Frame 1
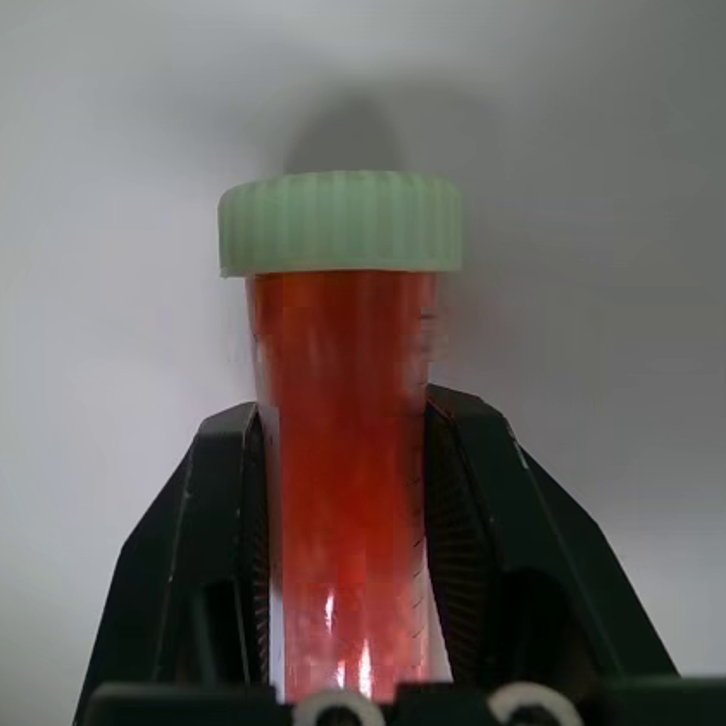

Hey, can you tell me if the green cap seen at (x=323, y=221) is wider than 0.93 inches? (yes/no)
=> No
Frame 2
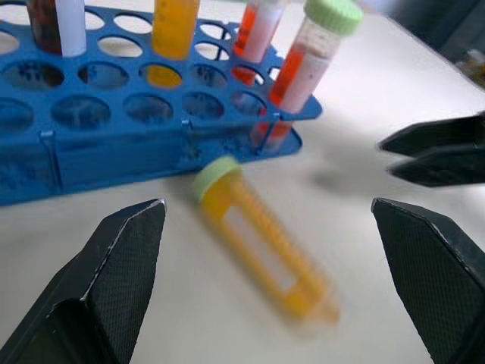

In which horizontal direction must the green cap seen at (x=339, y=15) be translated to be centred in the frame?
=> left
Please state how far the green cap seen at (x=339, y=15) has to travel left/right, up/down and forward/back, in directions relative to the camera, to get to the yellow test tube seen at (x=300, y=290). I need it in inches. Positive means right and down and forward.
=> (-1.0, 6.4, -0.2)
